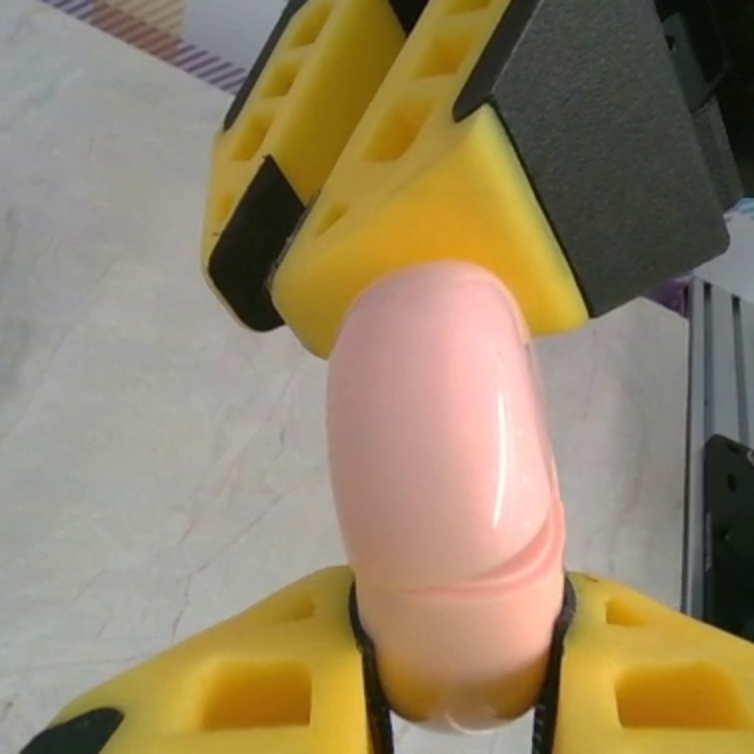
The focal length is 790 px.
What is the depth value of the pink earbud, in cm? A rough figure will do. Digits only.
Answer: 7
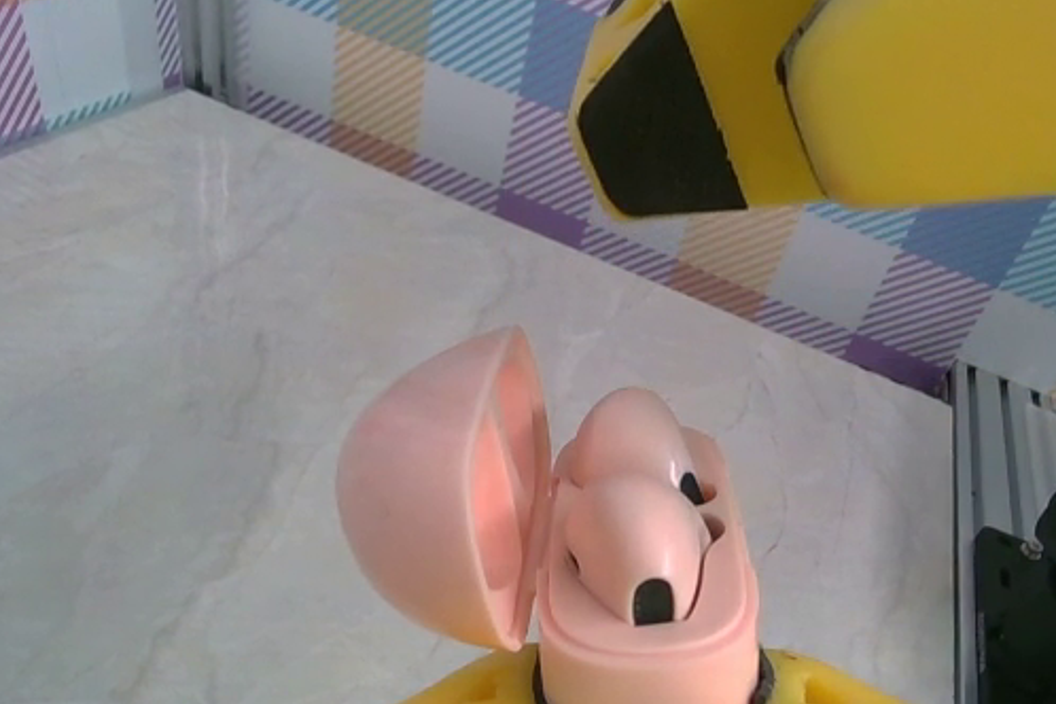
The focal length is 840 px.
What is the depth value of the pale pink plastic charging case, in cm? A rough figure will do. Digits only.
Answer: 8
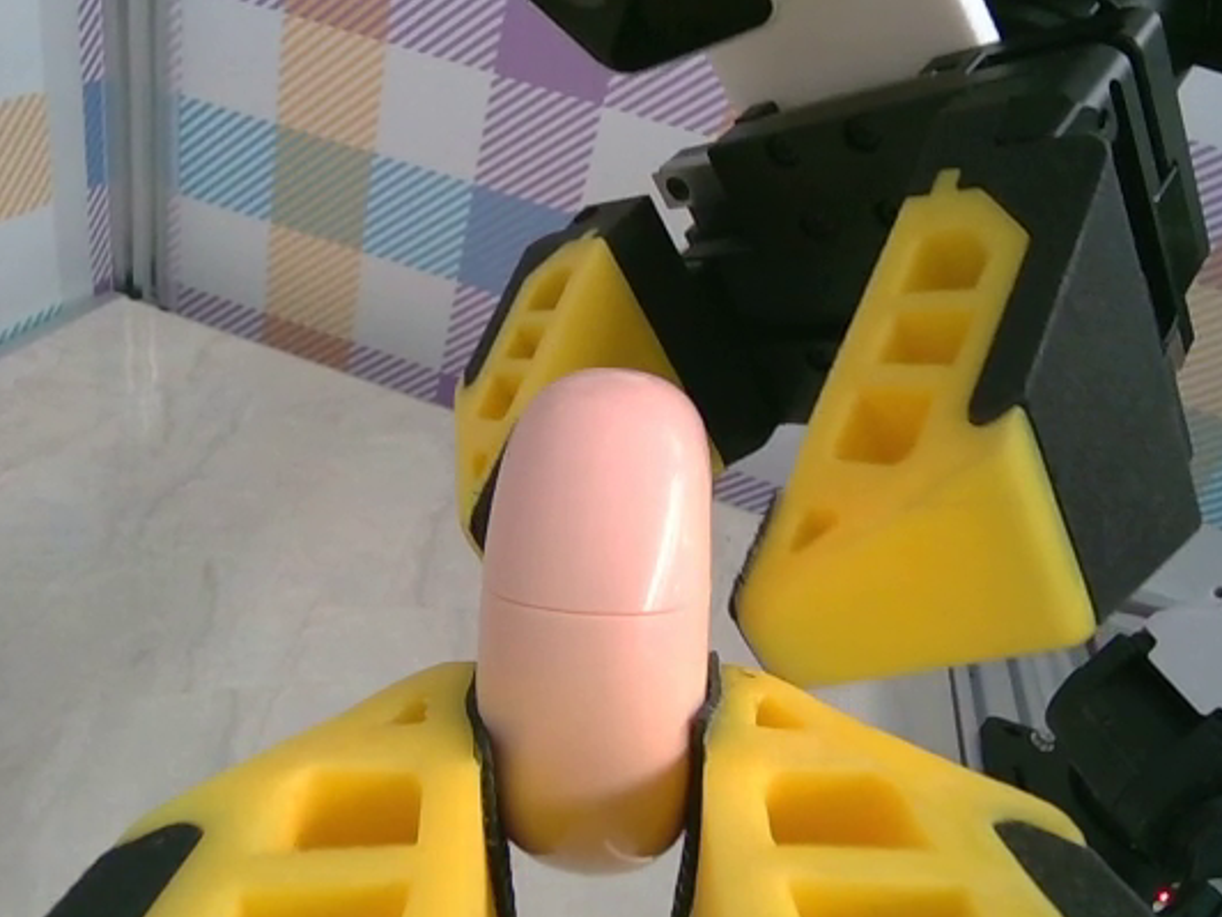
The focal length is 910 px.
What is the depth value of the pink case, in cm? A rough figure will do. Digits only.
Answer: 7
